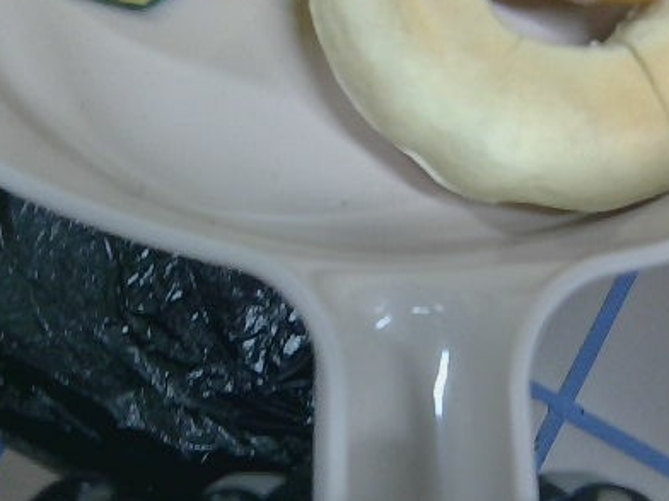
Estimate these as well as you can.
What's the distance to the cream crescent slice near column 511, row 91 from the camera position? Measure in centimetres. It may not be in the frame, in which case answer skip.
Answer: 15.3 cm.
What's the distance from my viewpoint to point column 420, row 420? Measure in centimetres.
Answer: 11.4 cm.
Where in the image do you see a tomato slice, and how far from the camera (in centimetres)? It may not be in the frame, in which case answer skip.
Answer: skip
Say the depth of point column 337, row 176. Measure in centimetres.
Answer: 17.3 cm.
